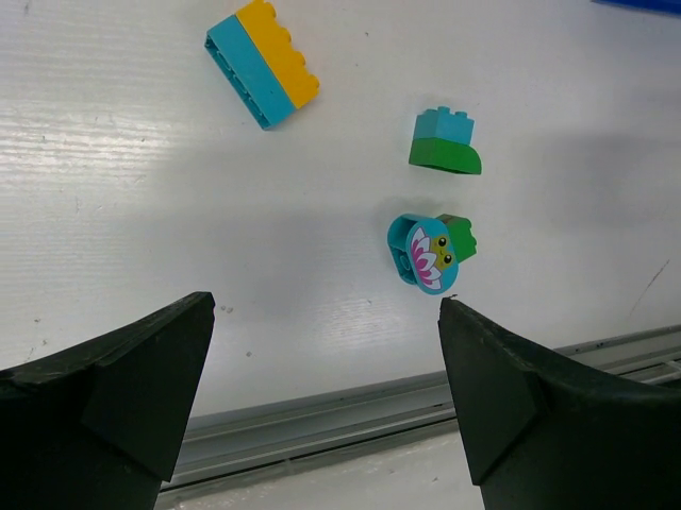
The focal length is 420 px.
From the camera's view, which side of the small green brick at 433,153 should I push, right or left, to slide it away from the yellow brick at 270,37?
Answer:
left
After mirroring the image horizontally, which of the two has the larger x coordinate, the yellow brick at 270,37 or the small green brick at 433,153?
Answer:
the yellow brick
